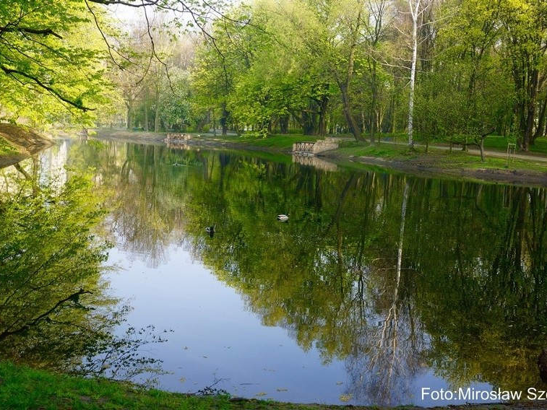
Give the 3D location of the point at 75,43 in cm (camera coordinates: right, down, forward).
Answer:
(-1272, -1039, 3611)

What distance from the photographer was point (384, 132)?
7486 cm

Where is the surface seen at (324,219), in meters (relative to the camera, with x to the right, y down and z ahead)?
(2.15, 0.62, 23.22)

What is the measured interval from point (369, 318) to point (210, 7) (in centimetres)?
710

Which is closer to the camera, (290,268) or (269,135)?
(290,268)

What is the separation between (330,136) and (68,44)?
4974 cm

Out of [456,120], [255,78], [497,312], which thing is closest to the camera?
[497,312]

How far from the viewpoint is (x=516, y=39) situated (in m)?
46.7

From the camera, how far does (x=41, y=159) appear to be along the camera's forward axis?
1752 inches

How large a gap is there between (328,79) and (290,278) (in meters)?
46.4

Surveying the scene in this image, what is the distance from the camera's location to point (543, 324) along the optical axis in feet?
38.3

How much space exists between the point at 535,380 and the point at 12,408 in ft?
25.3

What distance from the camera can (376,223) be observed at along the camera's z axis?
2274cm

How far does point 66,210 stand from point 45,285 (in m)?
10.2

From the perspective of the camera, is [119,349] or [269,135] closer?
[119,349]

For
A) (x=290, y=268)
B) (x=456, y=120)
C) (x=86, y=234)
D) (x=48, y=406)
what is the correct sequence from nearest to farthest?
(x=48, y=406) → (x=290, y=268) → (x=86, y=234) → (x=456, y=120)

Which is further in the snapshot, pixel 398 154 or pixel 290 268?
pixel 398 154

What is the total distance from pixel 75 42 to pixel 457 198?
26045mm

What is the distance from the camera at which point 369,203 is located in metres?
28.0

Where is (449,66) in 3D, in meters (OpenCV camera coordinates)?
(15.46, -12.19, 48.47)

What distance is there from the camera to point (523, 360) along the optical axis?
32.2 ft

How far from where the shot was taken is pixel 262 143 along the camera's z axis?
7380 cm

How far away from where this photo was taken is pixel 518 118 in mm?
50749
